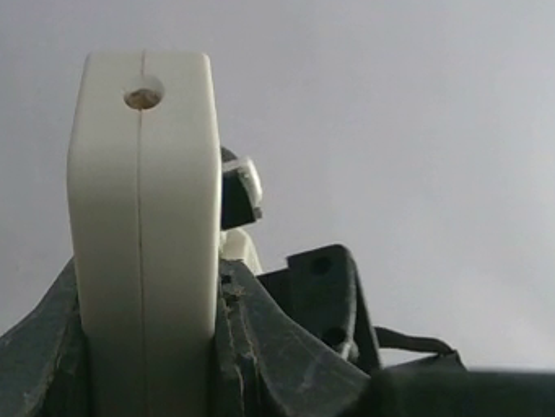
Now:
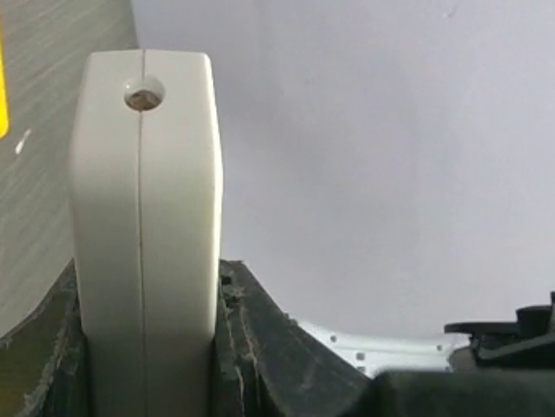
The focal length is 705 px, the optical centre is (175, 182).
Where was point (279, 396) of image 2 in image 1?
on the gripper
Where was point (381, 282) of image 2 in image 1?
out of view
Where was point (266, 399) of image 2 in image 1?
on the gripper
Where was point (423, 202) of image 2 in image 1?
hidden
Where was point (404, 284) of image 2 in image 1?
out of view
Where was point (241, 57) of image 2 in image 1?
out of view
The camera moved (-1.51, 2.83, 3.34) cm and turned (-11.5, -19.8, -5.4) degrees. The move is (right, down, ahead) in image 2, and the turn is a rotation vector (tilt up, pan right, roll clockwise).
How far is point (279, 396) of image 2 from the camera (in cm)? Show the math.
In image 1: it moves with the camera, so can't triangulate
Depth ≈ 7.5 cm
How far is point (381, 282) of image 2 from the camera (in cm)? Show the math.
In image 1: out of view, so can't triangulate
Depth ≈ 83.2 cm
